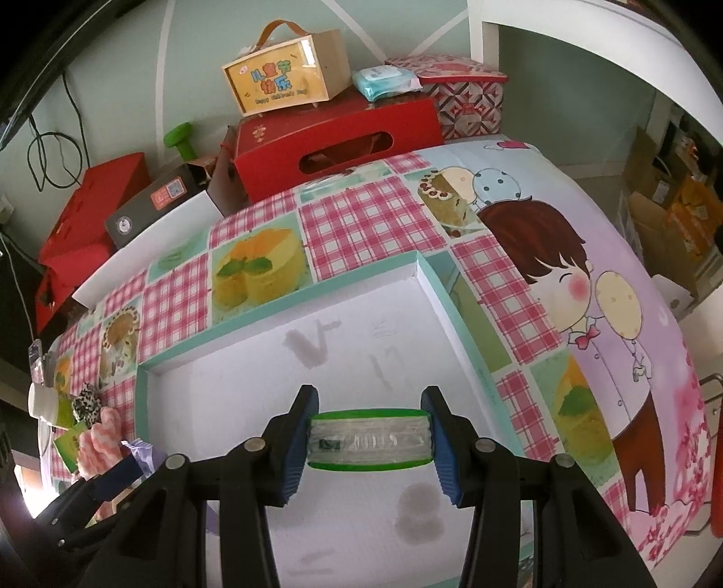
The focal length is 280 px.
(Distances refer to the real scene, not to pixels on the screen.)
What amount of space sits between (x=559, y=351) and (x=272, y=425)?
20.2cm

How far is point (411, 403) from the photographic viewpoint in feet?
0.600

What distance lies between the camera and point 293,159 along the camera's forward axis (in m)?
0.354

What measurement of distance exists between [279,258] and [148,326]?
19.4 cm

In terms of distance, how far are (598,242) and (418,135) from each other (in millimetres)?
315

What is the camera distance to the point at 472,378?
0.593 feet

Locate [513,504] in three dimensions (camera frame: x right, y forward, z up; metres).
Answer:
(0.036, 0.050, -0.045)

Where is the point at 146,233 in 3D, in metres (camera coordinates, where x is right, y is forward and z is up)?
(-0.343, 0.316, 0.133)

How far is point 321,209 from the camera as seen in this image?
28.6 cm

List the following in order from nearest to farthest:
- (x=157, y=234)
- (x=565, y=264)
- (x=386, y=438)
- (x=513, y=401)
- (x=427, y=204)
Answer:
(x=386, y=438), (x=513, y=401), (x=565, y=264), (x=427, y=204), (x=157, y=234)

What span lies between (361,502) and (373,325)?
0.428ft

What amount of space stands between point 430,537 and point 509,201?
1.007 ft

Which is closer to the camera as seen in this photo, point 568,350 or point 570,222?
point 568,350

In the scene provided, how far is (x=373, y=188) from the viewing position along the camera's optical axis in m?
0.289

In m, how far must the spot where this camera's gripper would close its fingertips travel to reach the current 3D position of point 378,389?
0.064

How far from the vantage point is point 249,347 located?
8.81 inches

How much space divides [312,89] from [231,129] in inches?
10.31

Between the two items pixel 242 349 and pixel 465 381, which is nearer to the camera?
pixel 465 381

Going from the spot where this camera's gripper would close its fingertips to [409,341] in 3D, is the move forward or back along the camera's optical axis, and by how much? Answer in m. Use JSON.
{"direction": "forward", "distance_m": 0.074}

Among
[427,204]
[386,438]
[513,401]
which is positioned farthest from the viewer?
[427,204]

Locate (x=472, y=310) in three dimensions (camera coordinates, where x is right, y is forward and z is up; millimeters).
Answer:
(84, 208, 7)

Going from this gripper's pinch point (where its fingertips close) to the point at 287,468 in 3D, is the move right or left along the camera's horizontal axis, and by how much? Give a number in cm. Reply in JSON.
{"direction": "left", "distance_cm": 2.4}

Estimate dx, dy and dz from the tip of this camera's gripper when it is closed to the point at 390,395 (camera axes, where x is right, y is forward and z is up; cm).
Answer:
(1.6, 5.9, -1.6)

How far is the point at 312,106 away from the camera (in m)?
0.377

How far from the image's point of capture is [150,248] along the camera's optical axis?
33.7 centimetres

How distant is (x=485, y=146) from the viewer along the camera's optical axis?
11.98 inches

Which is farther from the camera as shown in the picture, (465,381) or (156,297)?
(156,297)
